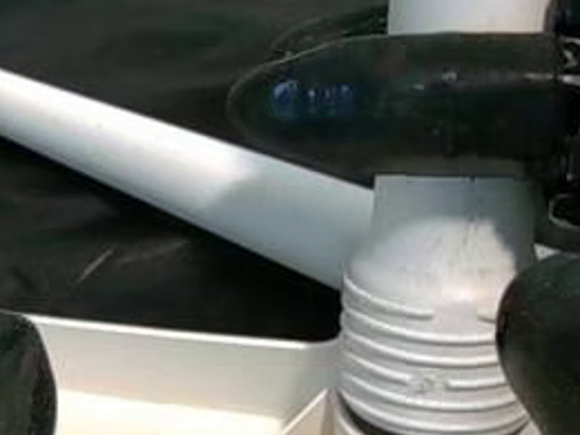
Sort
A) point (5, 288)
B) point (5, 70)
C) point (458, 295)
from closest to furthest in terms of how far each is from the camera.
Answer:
point (458, 295)
point (5, 288)
point (5, 70)

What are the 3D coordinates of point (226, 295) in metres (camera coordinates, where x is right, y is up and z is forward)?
(-0.022, -0.027, 0.306)

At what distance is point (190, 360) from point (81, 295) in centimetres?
6.9

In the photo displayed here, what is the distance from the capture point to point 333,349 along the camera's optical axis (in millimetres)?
240

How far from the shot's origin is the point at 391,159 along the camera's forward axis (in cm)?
19.9

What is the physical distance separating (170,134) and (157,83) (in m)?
0.07

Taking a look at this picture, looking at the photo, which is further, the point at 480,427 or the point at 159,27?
the point at 159,27

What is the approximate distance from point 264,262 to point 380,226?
0.322 ft

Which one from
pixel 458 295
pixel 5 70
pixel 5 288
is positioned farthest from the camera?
pixel 5 70

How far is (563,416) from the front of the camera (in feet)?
0.31

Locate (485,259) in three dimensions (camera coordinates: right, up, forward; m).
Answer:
(0.044, -0.010, 0.212)

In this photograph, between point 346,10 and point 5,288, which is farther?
point 346,10

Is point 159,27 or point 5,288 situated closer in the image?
point 5,288

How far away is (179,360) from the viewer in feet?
0.83

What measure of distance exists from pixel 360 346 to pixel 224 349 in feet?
0.13

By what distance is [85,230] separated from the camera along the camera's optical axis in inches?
13.09

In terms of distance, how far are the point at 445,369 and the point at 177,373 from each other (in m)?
0.08

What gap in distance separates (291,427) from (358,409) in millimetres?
17

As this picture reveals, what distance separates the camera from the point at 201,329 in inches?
11.82

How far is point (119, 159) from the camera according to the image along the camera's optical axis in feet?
1.11

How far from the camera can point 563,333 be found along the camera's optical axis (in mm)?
94

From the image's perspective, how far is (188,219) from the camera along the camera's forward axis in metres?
0.33

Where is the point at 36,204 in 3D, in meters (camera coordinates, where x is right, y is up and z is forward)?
(-0.099, 0.005, 0.346)
